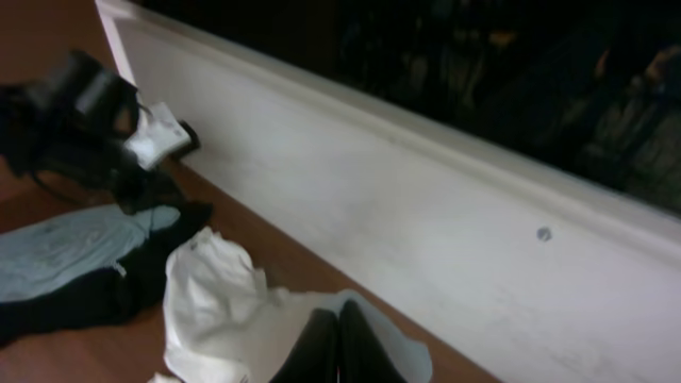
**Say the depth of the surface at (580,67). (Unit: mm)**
370 mm.

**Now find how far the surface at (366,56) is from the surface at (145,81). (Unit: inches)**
About 25.7 in apart.

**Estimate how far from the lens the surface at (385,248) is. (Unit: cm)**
About 62.8 cm.

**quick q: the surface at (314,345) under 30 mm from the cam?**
no

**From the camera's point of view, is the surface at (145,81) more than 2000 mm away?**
no

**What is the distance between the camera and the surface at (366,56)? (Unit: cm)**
The camera is 53.7 cm from the surface at (366,56).

